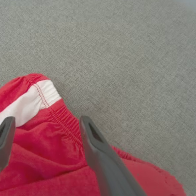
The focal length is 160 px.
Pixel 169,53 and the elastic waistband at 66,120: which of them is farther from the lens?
Pixel 169,53
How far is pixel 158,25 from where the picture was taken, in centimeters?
About 20.8 centimeters
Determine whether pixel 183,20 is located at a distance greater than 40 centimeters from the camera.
No
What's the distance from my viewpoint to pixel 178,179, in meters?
About 0.159 meters
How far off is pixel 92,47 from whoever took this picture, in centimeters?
About 17.8 centimeters
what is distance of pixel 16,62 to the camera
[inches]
About 6.2 inches
